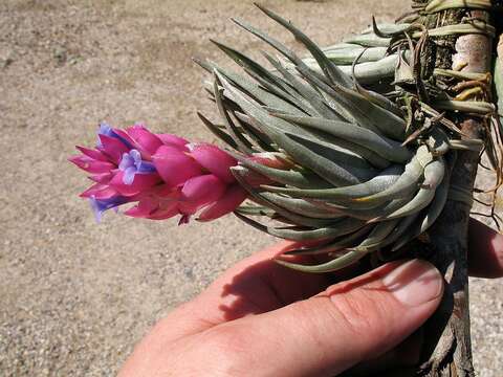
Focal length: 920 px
Distance (point (441, 309), the rosette of leaves near (339, 142)) (inches):
2.4
the purple flower near (158, 175) depth (inches):
9.0
the rosette of leaves near (339, 142) observed depth (inches):
9.4
point (482, 125) depth estimate (inches):
10.1
sensor-to-point (232, 96) distance (inches):
9.4
